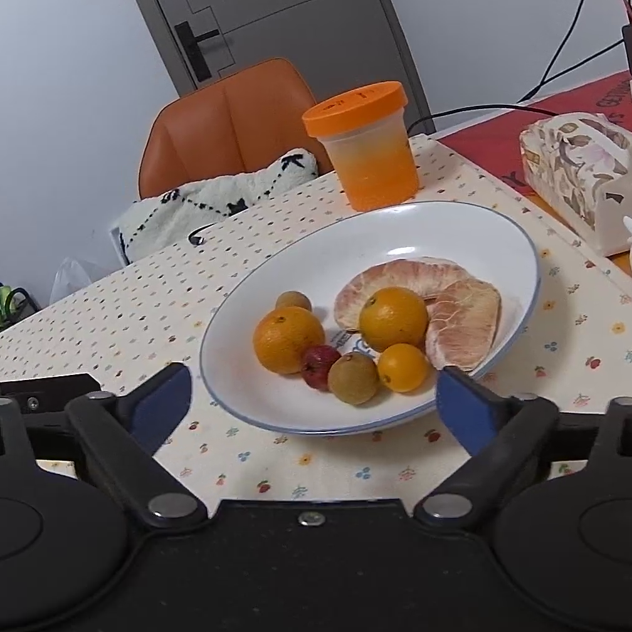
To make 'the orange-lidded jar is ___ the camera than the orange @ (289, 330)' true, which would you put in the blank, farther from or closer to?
Farther from.

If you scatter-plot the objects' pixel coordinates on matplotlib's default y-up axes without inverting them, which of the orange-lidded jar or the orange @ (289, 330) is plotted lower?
The orange-lidded jar.

